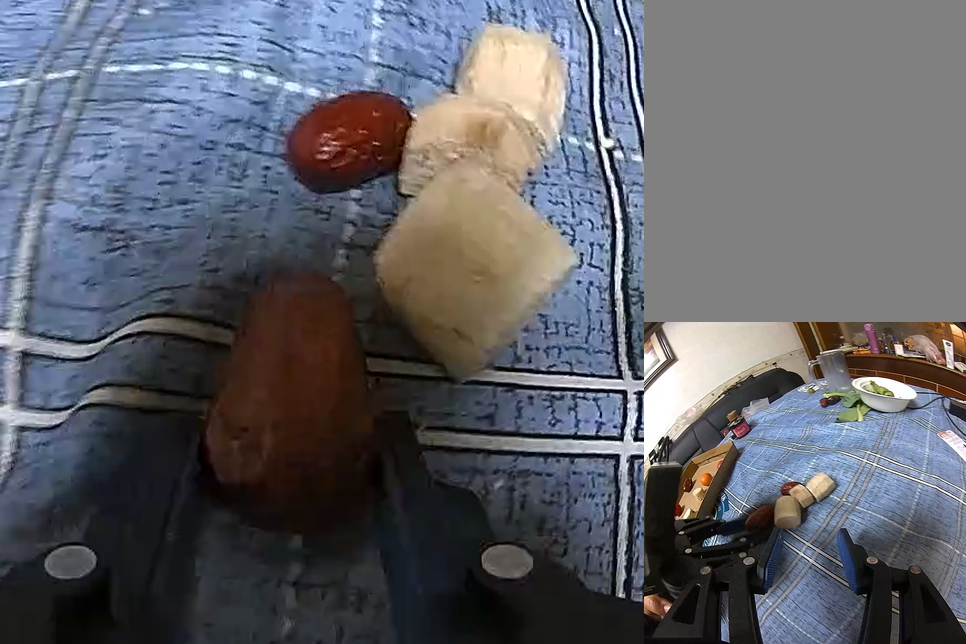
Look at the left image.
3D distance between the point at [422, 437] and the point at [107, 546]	7.0 cm
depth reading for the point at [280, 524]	10.9 cm
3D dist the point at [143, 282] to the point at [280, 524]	5.9 cm
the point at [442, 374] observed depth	14.0 cm
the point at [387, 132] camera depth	14.7 cm
